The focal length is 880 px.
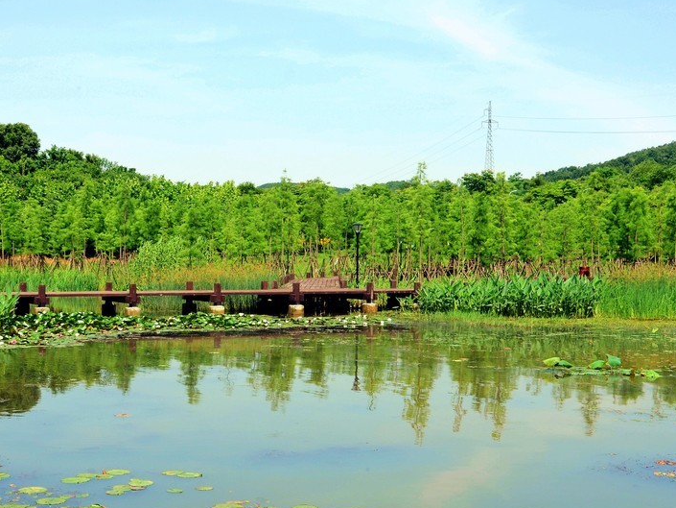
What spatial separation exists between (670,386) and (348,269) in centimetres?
2066

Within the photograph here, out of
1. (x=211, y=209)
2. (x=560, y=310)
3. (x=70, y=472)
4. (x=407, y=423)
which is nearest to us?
(x=70, y=472)

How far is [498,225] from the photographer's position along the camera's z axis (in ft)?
106

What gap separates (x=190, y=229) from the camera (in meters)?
35.0

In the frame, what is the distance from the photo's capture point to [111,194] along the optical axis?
44869 millimetres

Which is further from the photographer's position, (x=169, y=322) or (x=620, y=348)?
(x=169, y=322)

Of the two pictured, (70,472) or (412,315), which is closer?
(70,472)

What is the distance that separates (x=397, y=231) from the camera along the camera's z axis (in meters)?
32.3

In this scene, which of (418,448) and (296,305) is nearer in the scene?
(418,448)

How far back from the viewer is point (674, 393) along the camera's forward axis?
10851mm

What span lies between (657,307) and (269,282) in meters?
10.9

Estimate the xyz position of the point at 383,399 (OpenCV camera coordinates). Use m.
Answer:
(0.53, 1.73, 10.46)

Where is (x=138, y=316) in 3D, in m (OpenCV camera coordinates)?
(-4.94, 1.54, 21.46)

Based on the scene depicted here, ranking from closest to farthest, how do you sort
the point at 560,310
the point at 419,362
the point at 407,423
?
1. the point at 407,423
2. the point at 419,362
3. the point at 560,310

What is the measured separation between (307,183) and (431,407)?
35.7 metres

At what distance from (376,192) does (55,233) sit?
1516 cm

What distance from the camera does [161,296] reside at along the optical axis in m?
25.7

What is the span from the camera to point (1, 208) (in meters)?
42.3

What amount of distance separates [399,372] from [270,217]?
845 inches

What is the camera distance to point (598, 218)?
109 ft

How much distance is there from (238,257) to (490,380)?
70.8ft

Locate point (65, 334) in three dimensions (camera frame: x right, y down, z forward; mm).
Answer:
(-5523, 1633, 17516)

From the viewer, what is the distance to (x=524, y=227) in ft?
107
